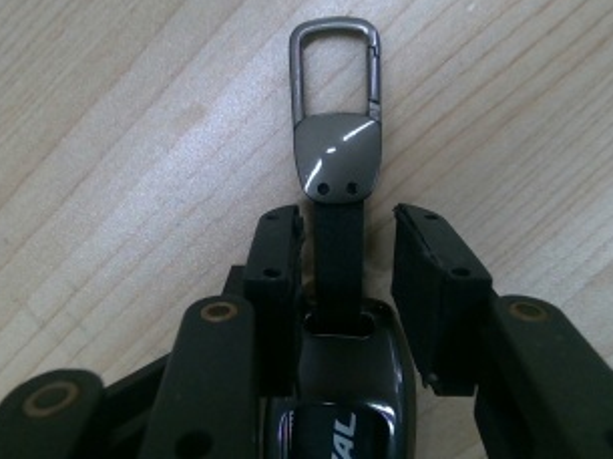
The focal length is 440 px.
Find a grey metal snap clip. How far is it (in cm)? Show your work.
Position in the image: (336, 137)
Opposite edges: (293, 110), (379, 108)
Size in the image = √((379 − 293)² + (110 − 108)²) = 86 px
Actual size ≈ 2.1 cm
Distance = focal length × actual size ÷ size in the image = 440 × 2.1 ÷ 86 = 10.7 cm
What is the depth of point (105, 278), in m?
0.123
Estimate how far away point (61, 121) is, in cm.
11.4
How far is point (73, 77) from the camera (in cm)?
11.1
